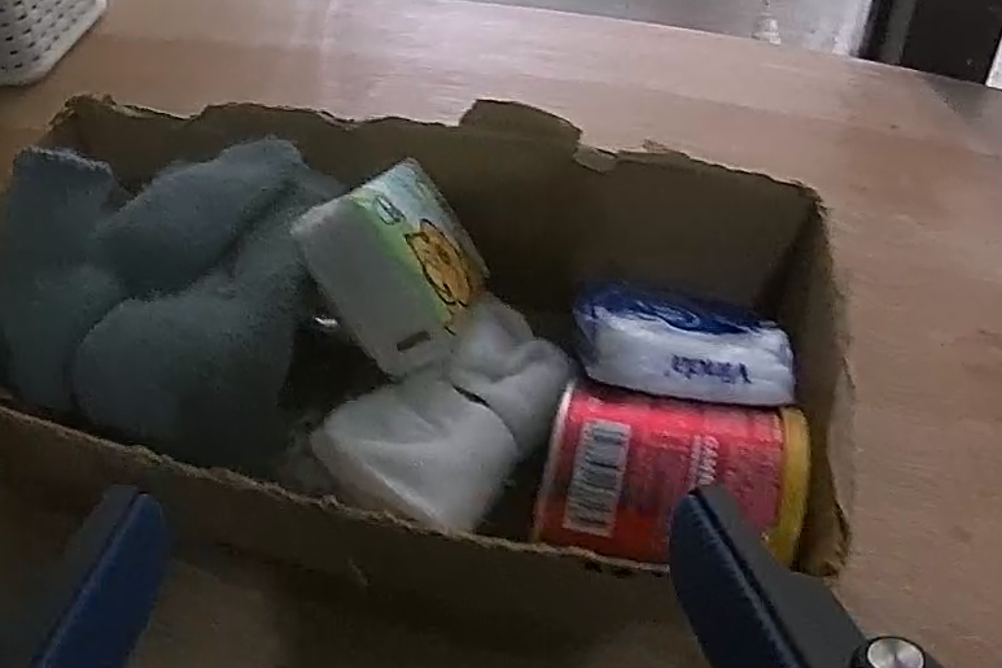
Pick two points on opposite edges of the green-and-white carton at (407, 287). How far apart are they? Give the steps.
Real span ≈ 4.5 cm
Opposite edges: (353, 190), (445, 354)
Span in the image = sqrt((445 - 353)^2 + (354 - 190)^2) = 188 px
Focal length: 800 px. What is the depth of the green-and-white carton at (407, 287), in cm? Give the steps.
Distance = focal length * real span / span in the image = 800 * 4.5 / 188 = 19.1 cm
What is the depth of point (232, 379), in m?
0.184
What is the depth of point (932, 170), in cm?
31.8
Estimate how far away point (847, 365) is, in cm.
17.0
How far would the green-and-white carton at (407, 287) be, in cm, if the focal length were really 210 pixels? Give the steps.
Distance = focal length * real span / span in the image = 210 * 4.5 / 188 = 5.0 cm
